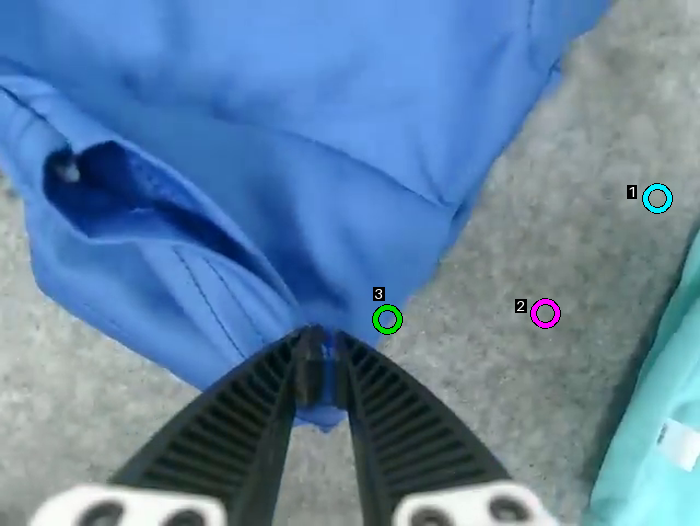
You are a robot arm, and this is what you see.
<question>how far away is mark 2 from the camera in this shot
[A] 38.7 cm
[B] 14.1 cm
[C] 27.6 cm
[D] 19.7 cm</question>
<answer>D</answer>
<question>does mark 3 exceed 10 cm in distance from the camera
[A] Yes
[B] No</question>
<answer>A</answer>
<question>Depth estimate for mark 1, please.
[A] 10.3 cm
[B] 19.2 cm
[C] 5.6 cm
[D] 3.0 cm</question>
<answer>B</answer>
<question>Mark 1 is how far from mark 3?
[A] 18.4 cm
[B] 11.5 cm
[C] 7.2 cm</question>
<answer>B</answer>
